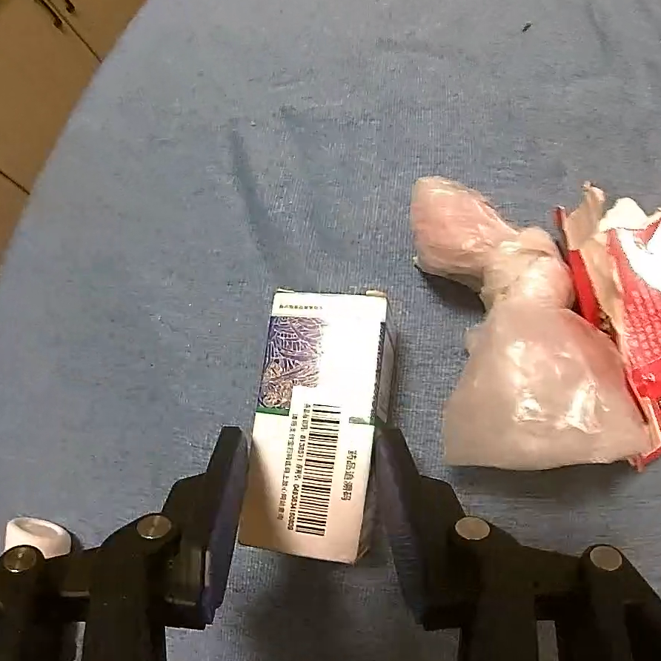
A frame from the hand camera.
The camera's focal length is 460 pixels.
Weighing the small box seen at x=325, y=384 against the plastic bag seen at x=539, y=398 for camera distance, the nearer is the plastic bag.
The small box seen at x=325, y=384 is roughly 1.3 inches across.
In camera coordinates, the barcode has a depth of 4.8 inches.
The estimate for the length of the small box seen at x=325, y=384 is 3.0 inches.
